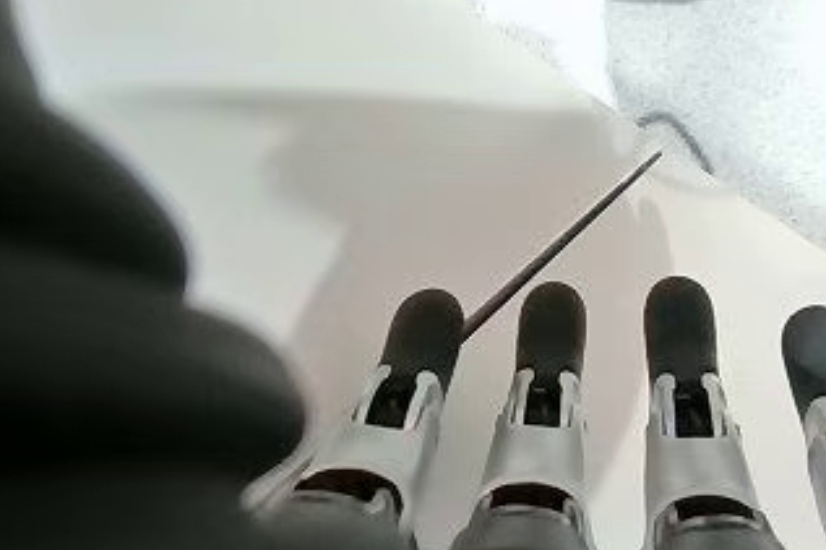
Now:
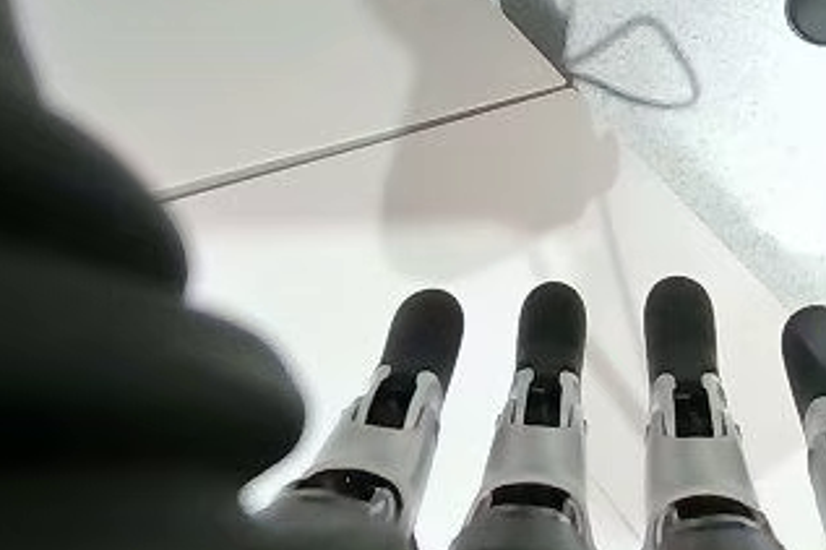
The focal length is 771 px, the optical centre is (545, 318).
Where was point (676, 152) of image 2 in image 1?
[778, 190]
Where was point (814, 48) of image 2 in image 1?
out of view
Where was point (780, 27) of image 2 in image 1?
out of view
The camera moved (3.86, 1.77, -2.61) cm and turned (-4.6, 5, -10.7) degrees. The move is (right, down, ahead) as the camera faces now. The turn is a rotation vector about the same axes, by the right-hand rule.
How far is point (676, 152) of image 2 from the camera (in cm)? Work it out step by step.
Match in image 1: (778, 190)
Lens distortion: small
With the camera's turn undone = (778, 190) rotated by (4.6, -5, 10.7) degrees = (734, 169)
Shift in x = 734 - 676 = 58 px
Pixels from centre = 734 - 545 = 189 px
Depth = (focal length · move right - pixels from centre · move ahead) / shift = (771 · 3.86 - 189 · (-2.61)) / 58 = (2976.06 - (-493.29)) / 58 = 3469.35 / 58 = 59.8 cm
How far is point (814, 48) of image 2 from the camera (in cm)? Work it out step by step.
Match in image 1: out of view, so can't triangulate
Depth by eye ≈ 54.3 cm
